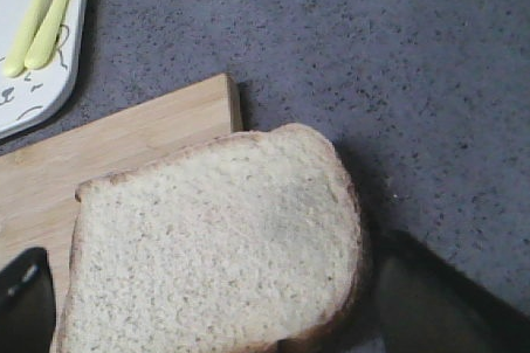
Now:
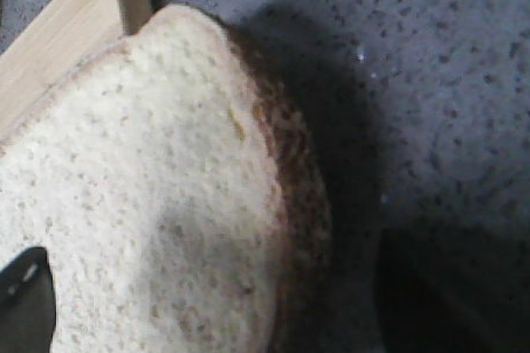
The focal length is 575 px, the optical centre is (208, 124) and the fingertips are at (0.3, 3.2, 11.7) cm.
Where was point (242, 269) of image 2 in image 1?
[328, 267]
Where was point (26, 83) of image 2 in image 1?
[129, 141]
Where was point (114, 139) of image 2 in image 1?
[238, 186]
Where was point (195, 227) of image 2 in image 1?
[298, 242]
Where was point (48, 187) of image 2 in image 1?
[172, 206]
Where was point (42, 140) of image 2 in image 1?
[171, 177]
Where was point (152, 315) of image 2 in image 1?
[258, 287]
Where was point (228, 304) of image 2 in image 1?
[316, 284]
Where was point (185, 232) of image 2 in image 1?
[289, 244]
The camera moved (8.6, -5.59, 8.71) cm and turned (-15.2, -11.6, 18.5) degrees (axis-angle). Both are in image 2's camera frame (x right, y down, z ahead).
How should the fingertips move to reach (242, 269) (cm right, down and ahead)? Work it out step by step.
Match in image 1: (328, 267)
Lens distortion: small
Corrected for the turn = (328, 267) rotated by (15.2, 11.6, -18.5) degrees = (468, 51)
Parallax in x = 468 - 242 = 226 px
Pixels from centre = 468 - 208 = 260 px
Depth = (focal length * move right - pixels from centre * move ahead) / parallax = (575 * 8.6 - 260 * 8.71) / 226 = (4945 - 2264.6) / 226 = 2680.4 / 226 = 11.9 cm
Right of the camera = (x - centre x) * depth / focal length = (242 - 208) * 11.9 / 575 = 0.7 cm
Down from the camera = (y - centre y) * depth / focal length = (269 - 124) * 11.9 / 575 = 3.0 cm
From the fingertips = (right, down, depth) - fingertips = (0.7, 3.0, 11.9) - (0.3, 3.2, 11.7) = (0.4, -0.2, 0.2) cm
Between the fingers? yes
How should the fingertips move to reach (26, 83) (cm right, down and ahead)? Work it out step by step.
Match in image 1: (129, 141)
Lens distortion: small
Corrected for the turn = (129, 141) rotated by (15.2, 11.6, -18.5) degrees = (229, -6)
Parallax in x = 229 - 26 = 203 px
Pixels from centre = 229 - 208 = 21 px
Depth = (focal length * move right - pixels from centre * move ahead) / parallax = (575 * 8.6 - 21 * 8.71) / 203 = (4945 - 182.91) / 203 = 4762.09 / 203 = 23.5 cm
Right of the camera = (x - centre x) * depth / focal length = (26 - 208) * 23.5 / 575 = -7.4 cm
Down from the camera = (y - centre y) * depth / focal length = (83 - 124) * 23.5 / 575 = -1.7 cm
From the fingertips = (right, down, depth) - fingertips = (-7.4, -1.7, 23.5) - (0.3, 3.2, 11.7) = (-7.7, -4.9, 11.8) cm
Between the fingers? no
